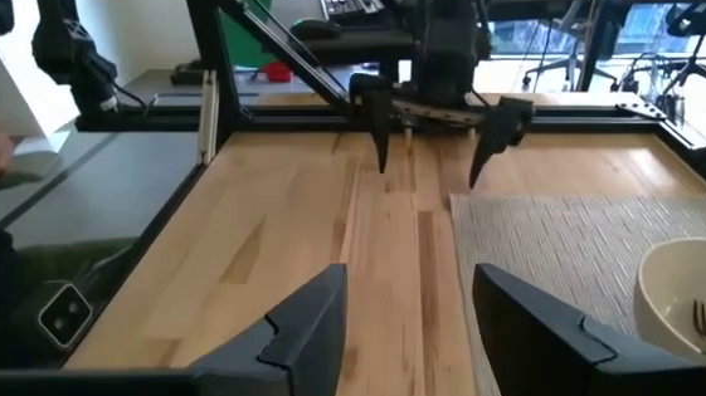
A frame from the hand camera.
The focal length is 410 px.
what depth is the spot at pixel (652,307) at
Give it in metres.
0.288

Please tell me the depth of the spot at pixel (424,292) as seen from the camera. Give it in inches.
16.0

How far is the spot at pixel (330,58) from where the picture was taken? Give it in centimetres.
97.2

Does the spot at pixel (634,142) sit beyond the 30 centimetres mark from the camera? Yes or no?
yes

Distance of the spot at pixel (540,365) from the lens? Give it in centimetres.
7.0

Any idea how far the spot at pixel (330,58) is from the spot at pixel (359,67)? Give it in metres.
0.071

